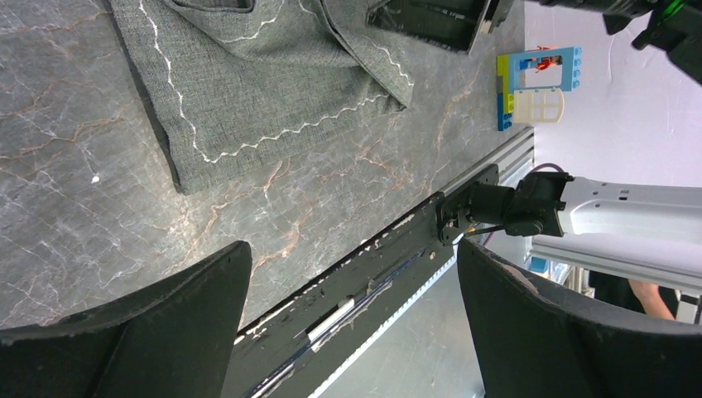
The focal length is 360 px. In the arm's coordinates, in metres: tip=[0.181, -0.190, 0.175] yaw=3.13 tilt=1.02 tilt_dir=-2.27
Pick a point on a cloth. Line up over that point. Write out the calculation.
Cloth: pixel (269, 74)
Going straight down, the gripper lands at: (190, 200)
Offset right in the picture ≈ 0.071 m
Offset up in the picture ≈ 0.098 m
Picture right, in the arm's axes = (cos(yaw), sin(yaw)) = (cos(3.13), sin(3.13)) = (-1.000, 0.012)
Picture up, in the arm's axes = (-sin(yaw), cos(yaw)) = (-0.012, -1.000)
Move = offset right × picture right + offset up × picture up = 0.071 × (-1.000, 0.012) + 0.098 × (-0.012, -1.000) = (-0.072, -0.097) m
Target = tip + move = (0.181, -0.190) + (-0.072, -0.097) = (0.109, -0.287) m
Length of the move = √((-0.072)² + (-0.097)²) = 0.121 m
Lined up before moving (within 0.02 m)? 0.121 ≥ 0.02, so no
